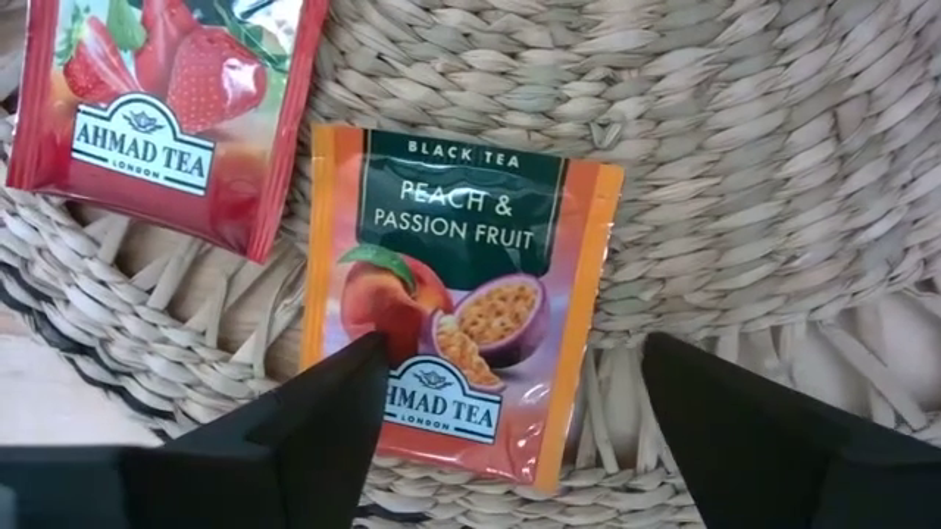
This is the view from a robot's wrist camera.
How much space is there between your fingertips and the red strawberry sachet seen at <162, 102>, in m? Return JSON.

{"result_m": 0.093}

